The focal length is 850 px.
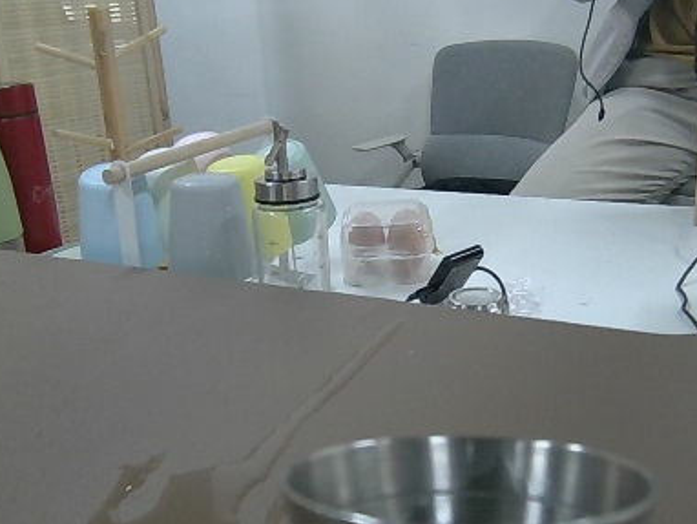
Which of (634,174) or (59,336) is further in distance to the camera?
(634,174)

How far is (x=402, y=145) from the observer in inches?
97.08

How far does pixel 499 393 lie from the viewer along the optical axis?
0.44m

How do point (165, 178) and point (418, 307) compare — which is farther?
point (165, 178)

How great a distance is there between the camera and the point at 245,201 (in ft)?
2.33

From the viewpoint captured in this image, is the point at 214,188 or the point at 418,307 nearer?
the point at 418,307

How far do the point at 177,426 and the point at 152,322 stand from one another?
0.491ft

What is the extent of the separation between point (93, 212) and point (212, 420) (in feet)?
1.19

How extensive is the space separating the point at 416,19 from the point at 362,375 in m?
2.16

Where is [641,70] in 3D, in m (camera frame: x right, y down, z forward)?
(0.493, -0.322, 1.431)

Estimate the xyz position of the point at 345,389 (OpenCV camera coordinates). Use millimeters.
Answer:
(-1, 69, 457)

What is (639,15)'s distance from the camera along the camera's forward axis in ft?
4.68

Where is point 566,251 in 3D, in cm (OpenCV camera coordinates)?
(25.3, -1.3, 97.9)

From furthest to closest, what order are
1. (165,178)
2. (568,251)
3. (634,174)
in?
(634,174)
(568,251)
(165,178)

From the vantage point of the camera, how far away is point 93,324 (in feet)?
1.89

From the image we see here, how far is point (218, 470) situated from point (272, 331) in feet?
0.53

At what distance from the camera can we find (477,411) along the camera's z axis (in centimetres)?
42.5

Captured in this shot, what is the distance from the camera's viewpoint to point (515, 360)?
0.48m

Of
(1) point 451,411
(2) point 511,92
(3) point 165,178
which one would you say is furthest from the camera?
(2) point 511,92

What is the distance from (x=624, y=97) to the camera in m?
1.40

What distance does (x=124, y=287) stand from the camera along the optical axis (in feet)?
2.10

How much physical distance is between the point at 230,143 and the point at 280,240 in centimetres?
19.0

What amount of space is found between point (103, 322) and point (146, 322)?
0.100 feet
